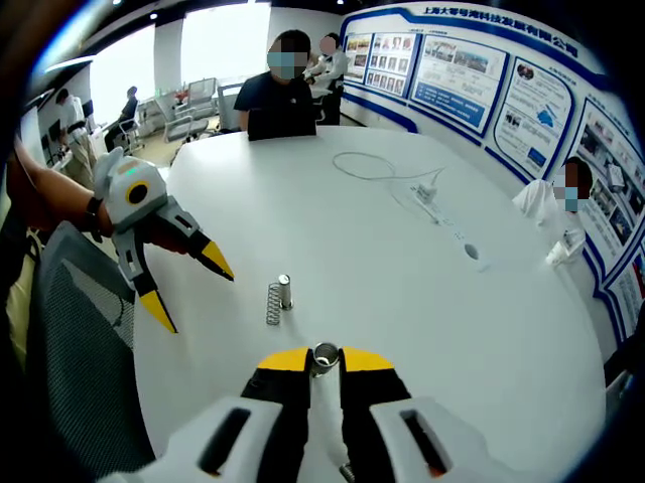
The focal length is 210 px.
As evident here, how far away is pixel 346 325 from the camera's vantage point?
243 millimetres

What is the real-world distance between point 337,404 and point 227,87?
4.868 feet

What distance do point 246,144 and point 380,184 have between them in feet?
1.359

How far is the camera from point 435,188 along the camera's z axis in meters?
0.425

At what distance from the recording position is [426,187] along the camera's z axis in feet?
1.387

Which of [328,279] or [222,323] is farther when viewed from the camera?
[328,279]

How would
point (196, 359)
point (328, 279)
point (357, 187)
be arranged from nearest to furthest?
point (196, 359)
point (328, 279)
point (357, 187)

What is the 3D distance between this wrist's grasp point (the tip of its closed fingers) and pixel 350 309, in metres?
0.136

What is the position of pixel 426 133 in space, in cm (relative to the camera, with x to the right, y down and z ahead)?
(123.7, -141.6, 211.4)

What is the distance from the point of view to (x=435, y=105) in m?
1.807

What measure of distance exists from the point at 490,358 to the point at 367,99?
12.507ft

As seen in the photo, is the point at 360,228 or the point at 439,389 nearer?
the point at 439,389

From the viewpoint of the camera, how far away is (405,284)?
294mm

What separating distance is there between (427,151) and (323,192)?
0.606 meters

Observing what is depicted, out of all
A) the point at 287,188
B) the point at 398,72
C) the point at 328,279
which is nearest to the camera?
the point at 328,279

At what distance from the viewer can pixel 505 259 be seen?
1.213ft

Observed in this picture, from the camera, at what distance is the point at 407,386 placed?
0.639 ft

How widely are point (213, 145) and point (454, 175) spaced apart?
814 mm

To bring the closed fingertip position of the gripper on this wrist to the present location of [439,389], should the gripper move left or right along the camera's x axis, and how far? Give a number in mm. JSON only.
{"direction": "right", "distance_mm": 136}

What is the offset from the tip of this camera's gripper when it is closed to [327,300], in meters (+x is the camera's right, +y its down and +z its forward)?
(-0.003, 0.004, 0.137)

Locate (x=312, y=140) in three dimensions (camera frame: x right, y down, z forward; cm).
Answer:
(-4.2, -34.8, 61.8)

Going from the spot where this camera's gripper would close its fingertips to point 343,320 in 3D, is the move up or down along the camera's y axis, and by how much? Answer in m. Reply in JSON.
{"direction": "down", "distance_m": 0.025}

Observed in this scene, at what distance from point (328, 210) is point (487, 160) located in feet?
6.886

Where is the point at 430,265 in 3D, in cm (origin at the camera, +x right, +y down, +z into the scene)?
(17.5, 2.8, 32.4)

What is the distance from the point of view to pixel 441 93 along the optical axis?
1647 millimetres

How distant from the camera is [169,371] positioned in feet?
0.538

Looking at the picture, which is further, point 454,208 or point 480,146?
point 480,146
